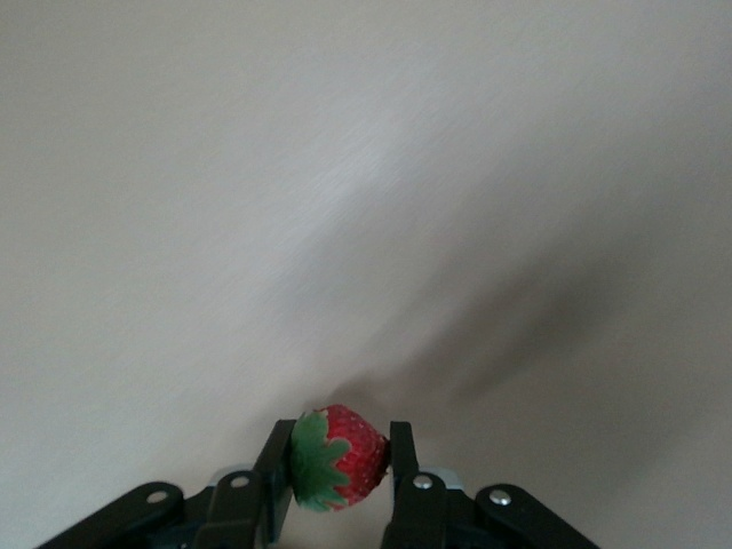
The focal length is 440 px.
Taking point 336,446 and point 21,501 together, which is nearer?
point 336,446

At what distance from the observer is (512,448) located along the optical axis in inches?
6.80

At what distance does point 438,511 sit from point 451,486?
0.028m

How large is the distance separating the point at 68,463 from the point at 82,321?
0.214ft

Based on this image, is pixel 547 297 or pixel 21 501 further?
pixel 21 501

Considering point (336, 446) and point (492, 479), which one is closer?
point (336, 446)

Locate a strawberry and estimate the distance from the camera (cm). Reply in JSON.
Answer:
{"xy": [357, 455], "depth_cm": 13.6}

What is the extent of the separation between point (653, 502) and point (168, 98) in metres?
0.244

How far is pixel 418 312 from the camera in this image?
17.0cm

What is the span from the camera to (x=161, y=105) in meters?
0.171

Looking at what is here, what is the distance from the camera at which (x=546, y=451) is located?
0.562ft

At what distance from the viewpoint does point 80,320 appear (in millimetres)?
185

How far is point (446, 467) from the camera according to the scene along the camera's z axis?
0.176 m

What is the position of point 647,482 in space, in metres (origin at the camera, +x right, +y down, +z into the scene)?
(0.107, 0.078, 0.169)

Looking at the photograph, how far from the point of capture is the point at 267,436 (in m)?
0.182

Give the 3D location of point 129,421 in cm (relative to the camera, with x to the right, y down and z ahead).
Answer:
(-10.2, 6.1, 18.8)

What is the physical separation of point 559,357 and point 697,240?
6.4 centimetres

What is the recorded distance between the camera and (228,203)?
0.173m
